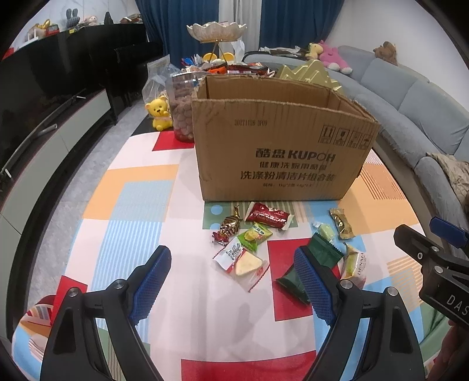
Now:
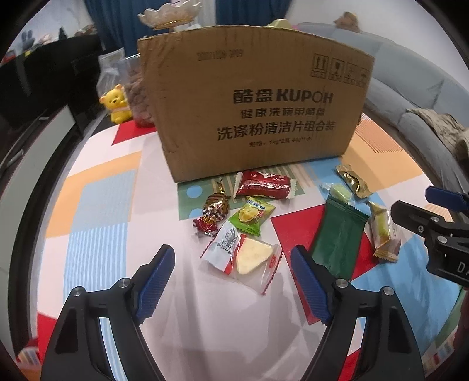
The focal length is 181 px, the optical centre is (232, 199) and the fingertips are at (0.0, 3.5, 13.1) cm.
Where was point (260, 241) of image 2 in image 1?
[255, 256]
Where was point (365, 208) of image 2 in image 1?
[342, 247]
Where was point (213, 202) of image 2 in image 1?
[229, 222]
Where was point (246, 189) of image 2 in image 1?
[254, 217]
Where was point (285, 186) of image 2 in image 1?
[282, 220]
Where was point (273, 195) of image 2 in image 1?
[273, 224]
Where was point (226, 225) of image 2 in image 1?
[234, 240]
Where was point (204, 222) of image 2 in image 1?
[220, 234]
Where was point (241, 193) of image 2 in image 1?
[250, 219]
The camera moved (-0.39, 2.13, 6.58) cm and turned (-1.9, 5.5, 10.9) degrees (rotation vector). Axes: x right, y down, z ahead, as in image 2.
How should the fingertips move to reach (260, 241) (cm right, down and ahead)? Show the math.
Same point in image 1: (255, 256)
Lens distortion: too large to triangulate
Depth ≈ 14.3 cm
Right of the camera ≈ 2.3 cm
Down from the camera ≈ 3.5 cm
Offset = (right, down, depth) - fingertips = (2.3, 3.5, 14.3) - (0.0, 3.5, 13.1) = (2.3, 0.0, 1.2) cm
Would closing now pinch that exact spot? maybe
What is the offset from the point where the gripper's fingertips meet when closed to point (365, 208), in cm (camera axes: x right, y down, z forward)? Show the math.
Same point in image 1: (342, 247)
Lens distortion: too large to triangulate
Depth ≈ 16.8 cm
Right of the camera ≈ 15.4 cm
Down from the camera ≈ 1.1 cm
Offset = (right, down, depth) - fingertips = (15.4, 1.1, 16.8) - (0.0, 3.5, 13.1) = (15.4, -2.4, 3.7) cm
Would closing now pinch that exact spot? no
